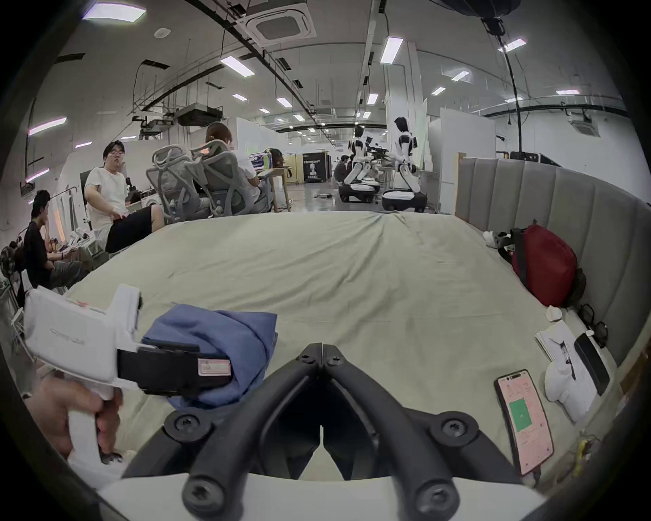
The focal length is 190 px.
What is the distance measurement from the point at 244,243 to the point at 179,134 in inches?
314.80

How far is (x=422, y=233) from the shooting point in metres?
0.691

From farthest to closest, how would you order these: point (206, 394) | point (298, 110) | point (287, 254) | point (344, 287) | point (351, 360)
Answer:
point (298, 110) > point (287, 254) > point (344, 287) > point (351, 360) > point (206, 394)

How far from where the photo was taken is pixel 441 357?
0.232 meters

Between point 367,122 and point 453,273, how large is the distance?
7.807 m

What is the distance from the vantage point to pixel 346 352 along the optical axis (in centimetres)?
26.1

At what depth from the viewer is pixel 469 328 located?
10.54 inches

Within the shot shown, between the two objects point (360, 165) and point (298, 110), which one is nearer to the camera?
point (360, 165)

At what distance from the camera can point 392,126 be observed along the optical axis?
4.526 meters

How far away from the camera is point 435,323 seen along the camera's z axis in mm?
293

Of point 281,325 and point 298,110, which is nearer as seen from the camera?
point 281,325

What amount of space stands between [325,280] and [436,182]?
3.217 meters

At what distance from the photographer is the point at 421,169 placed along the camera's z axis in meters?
2.906

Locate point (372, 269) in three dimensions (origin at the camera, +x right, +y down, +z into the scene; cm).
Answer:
(11.6, 2.1, 46.8)

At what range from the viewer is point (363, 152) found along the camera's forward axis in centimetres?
324.2

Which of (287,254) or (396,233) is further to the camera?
(396,233)

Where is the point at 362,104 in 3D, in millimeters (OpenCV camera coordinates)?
(1397, -5896, 5639)

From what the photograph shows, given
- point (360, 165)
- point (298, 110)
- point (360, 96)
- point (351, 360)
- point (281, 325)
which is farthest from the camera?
point (298, 110)

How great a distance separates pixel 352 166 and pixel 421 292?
12.263ft

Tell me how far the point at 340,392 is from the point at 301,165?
758.5 centimetres

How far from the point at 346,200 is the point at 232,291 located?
3.583 meters

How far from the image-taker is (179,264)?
1.750ft

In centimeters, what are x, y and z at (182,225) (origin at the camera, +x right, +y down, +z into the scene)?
(-96.1, -24.0, 105.5)
